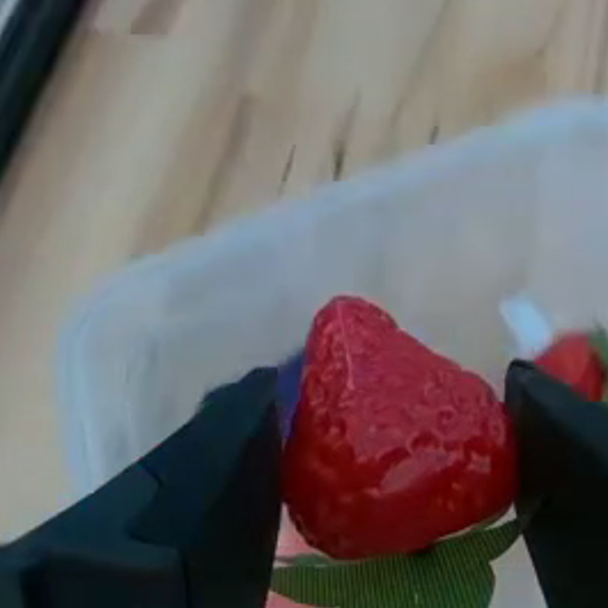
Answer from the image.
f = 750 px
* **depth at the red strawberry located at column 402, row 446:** 4 inches
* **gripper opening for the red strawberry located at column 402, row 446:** 1 inch
